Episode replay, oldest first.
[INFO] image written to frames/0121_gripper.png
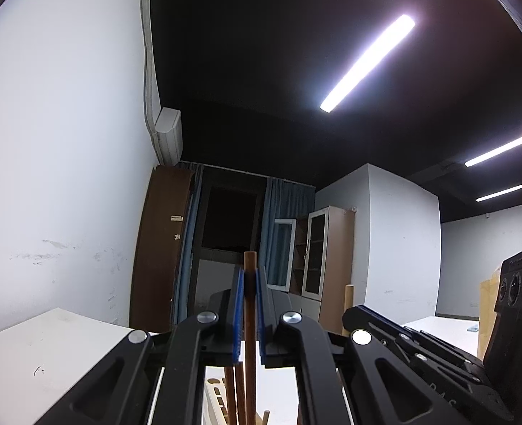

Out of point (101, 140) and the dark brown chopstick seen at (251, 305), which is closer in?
The dark brown chopstick seen at (251, 305).

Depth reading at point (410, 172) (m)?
About 2.59 m.

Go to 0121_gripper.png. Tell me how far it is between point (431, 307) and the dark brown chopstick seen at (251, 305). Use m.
About 3.56 m.

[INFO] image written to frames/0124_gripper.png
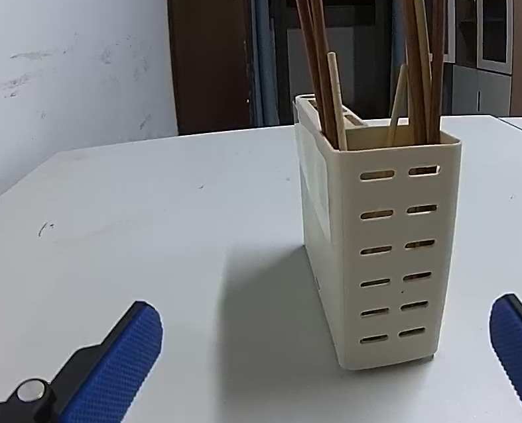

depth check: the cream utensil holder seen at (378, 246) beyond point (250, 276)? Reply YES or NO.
NO.

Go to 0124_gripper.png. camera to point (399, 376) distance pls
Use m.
About 0.26 m.

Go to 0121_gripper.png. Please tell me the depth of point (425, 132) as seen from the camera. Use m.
About 1.94 m.

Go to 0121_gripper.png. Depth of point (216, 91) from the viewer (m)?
About 2.04 m.

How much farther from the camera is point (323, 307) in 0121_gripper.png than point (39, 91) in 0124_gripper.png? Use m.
1.20 m.

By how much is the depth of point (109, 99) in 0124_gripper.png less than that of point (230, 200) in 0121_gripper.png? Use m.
2.11 m.

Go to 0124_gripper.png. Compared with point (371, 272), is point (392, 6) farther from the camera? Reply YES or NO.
YES.

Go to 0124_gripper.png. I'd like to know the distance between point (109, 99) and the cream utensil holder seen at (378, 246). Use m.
About 1.44 m.

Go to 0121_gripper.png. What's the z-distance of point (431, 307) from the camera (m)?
About 2.28 m.

